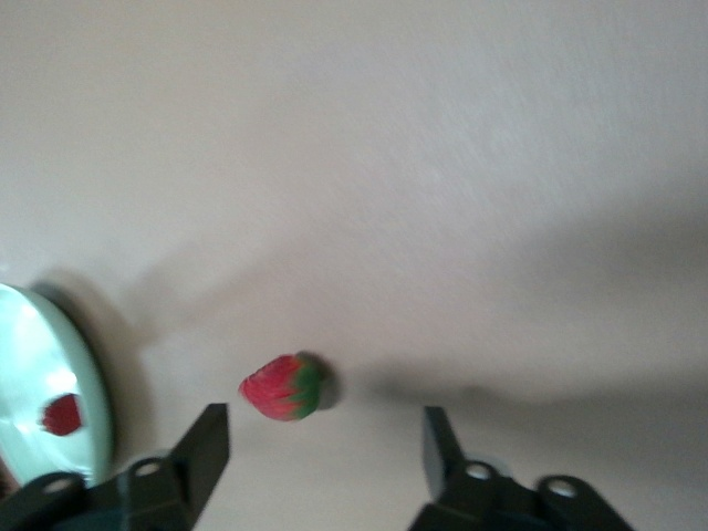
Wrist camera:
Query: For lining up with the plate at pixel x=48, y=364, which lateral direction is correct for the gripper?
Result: Left
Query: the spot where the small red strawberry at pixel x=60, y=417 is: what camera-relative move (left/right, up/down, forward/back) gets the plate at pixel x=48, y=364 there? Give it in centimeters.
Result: 3.8 cm to the right, 3.1 cm down, 4.0 cm back
